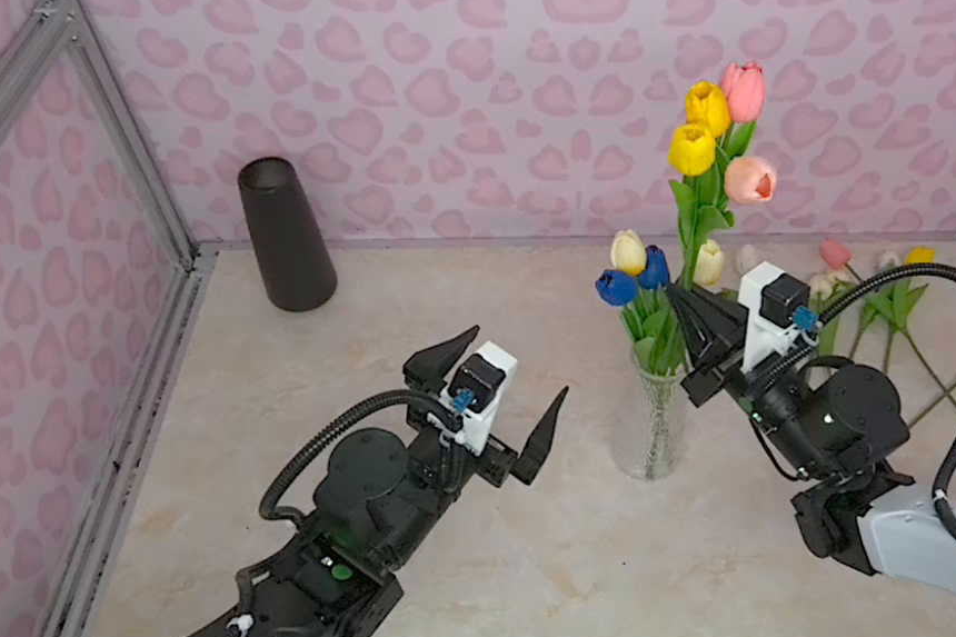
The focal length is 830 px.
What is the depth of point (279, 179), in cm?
103.9
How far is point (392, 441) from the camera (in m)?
0.592
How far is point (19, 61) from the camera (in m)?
0.854
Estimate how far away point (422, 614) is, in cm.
88.7
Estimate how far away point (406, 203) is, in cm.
120.7
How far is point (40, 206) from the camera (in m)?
0.934
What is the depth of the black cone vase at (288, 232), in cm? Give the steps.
Endpoints: (265, 153), (310, 310)
True size ≈ 22.6 cm
Apparent size = sqrt((310 - 265)^2 + (310 - 153)^2) = 163 px
Distance = focal length * true size / apparent size = 830 * 22.6 / 163 = 115.1 cm
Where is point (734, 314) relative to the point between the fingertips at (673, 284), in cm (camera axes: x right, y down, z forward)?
4.7, 2.8, -4.0
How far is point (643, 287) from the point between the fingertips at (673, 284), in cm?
6.9
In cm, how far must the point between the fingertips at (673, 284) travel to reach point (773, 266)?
11.7
